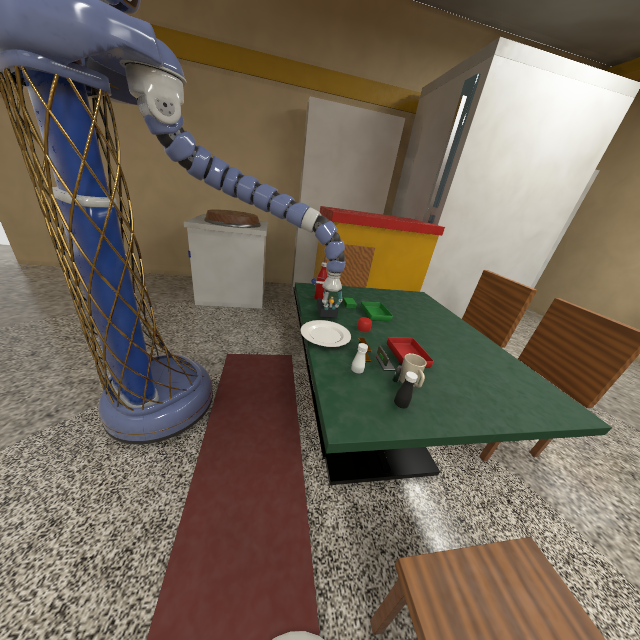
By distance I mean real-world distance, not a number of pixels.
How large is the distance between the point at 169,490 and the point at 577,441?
2636mm

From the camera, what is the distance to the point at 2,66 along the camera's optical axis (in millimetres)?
695

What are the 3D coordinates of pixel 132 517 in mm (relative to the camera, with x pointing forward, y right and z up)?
(1065, -803, -846)

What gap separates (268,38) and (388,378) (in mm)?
3662

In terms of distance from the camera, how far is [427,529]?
3.851ft

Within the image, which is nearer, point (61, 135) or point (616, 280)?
point (61, 135)

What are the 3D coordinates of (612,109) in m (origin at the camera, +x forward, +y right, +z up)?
(2.243, 2.637, 1.897)

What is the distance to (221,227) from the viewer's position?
98.19 inches

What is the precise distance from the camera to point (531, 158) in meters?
2.33

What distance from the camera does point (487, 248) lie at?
2.70 metres

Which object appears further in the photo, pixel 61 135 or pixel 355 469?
pixel 355 469

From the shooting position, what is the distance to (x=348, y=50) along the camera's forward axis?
2.74 metres

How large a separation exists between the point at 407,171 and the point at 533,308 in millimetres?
3328

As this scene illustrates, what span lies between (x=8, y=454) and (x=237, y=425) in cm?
106.4

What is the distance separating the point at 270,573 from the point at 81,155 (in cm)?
159.5

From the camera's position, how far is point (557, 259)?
3998 millimetres

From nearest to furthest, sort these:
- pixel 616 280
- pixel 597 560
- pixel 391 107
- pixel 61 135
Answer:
pixel 61 135
pixel 597 560
pixel 391 107
pixel 616 280

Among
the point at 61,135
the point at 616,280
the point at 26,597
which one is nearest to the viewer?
the point at 61,135

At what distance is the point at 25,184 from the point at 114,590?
162.80 inches

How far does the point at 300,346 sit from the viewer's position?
2391 millimetres

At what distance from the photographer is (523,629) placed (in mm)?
608

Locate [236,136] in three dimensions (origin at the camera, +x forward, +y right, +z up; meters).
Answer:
(2.938, -0.986, 2.167)

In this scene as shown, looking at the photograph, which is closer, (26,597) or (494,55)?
(26,597)
